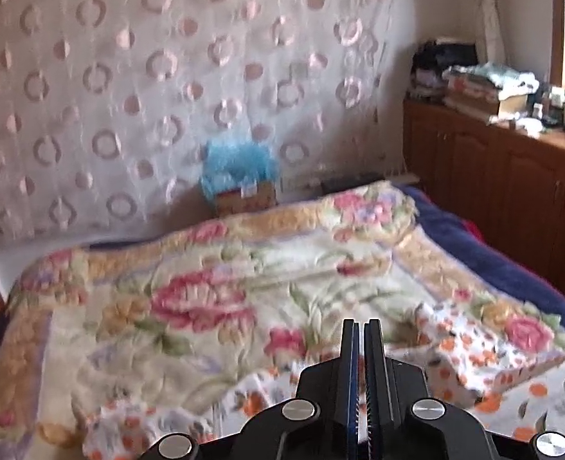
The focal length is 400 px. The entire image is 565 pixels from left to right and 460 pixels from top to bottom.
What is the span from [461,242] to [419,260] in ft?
0.584

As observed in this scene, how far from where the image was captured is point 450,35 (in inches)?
78.06

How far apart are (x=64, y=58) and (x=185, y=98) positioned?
2.167 ft

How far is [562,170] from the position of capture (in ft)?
3.903

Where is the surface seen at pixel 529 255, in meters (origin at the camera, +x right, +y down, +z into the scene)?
(1.043, 0.111, 1.447)

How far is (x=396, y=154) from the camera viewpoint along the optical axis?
223.6cm

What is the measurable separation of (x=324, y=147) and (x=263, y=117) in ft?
1.200

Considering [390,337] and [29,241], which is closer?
[390,337]

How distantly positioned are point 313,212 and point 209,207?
805 mm

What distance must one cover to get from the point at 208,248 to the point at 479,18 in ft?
5.824

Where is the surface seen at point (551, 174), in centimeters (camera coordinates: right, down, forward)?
(101.8, -22.3, 124.8)

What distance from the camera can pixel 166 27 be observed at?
1.643 meters

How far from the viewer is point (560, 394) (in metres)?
0.314

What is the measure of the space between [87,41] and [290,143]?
1187 millimetres

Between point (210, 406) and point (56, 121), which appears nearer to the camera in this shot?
point (210, 406)

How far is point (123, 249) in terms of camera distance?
4.255ft

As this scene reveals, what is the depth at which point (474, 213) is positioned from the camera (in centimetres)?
177.2

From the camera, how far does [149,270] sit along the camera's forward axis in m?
1.189

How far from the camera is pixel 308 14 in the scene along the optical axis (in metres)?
1.781

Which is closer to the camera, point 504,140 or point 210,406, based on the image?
point 210,406

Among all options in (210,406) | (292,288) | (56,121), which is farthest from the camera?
(56,121)

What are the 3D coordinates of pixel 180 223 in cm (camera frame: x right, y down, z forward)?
(-54.6, -3.4, 205.6)

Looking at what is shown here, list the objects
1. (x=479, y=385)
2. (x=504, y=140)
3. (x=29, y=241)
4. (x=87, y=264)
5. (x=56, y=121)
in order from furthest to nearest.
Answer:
(x=29, y=241)
(x=56, y=121)
(x=504, y=140)
(x=87, y=264)
(x=479, y=385)
